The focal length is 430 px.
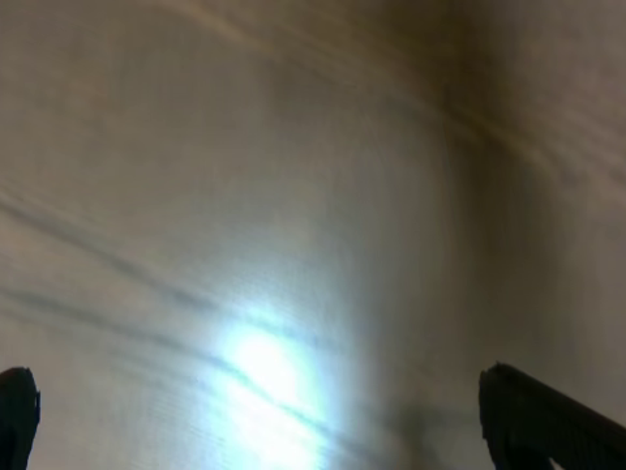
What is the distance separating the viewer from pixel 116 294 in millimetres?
327

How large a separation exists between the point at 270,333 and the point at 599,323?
248 mm

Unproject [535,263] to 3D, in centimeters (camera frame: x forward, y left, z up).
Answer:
(32.8, -16.4, -2.1)

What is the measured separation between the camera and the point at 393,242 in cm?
32.5

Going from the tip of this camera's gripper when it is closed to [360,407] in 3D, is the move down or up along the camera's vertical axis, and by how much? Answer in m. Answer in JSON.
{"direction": "down", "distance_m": 0.103}

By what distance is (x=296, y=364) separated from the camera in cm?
33.5

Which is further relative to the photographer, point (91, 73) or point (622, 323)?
point (622, 323)

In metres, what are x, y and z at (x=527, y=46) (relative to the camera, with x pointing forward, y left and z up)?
(0.311, -0.151, 0.133)

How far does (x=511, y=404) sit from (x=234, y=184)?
267 mm

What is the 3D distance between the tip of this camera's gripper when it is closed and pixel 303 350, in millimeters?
246

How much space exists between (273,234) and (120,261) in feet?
0.406

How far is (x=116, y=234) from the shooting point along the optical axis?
1.055ft

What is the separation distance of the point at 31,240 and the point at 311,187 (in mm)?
228

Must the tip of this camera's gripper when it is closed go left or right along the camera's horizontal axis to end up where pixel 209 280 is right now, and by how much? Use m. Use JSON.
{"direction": "left", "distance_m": 0.072}

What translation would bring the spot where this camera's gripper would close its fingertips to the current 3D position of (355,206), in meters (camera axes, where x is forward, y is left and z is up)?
(0.227, -0.040, 0.055)

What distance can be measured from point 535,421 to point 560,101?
0.306m

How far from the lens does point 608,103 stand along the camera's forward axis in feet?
1.038

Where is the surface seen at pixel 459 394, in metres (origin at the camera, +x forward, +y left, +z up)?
(0.339, -0.114, -0.125)

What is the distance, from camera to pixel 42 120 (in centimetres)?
31.1

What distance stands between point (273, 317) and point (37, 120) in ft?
0.787

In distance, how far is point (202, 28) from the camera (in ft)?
1.003

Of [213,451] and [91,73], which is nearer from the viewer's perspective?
[91,73]

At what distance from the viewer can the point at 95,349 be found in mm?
332

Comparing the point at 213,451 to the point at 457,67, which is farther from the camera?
the point at 213,451

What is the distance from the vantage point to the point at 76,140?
1.026ft
